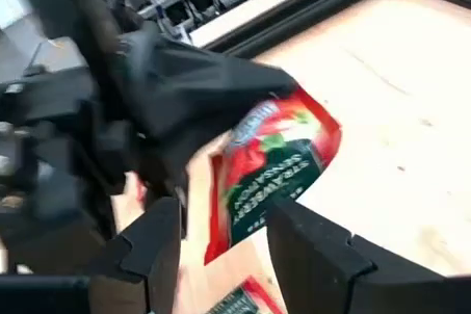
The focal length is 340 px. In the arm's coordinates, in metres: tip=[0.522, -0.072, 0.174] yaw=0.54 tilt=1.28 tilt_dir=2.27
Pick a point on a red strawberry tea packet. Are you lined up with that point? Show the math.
Red strawberry tea packet: pixel (276, 156)
Going straight down, the gripper lands: below the picture
Gap right in the picture ~ 0.018 m
Gap up in the picture ~ 0.034 m
Picture right, in the arm's axes = (cos(yaw), sin(yaw)) = (cos(0.54), sin(0.54)) = (0.858, 0.514)
Picture up, in the arm's axes = (-sin(yaw), cos(yaw)) = (-0.514, 0.858)
Move = gap right * picture right + gap up * picture up = 0.018 * (0.858, 0.514) + 0.034 * (-0.514, 0.858) = (-0.002, 0.038) m
Target = tip + move = (0.522, -0.072) + (-0.002, 0.038) = (0.520, -0.034) m
Distance to move = sqrt((-0.002)**2 + 0.038**2) = 0.038 m
Lined up (within 0.02 m)? 0.038 >= 0.02, so no
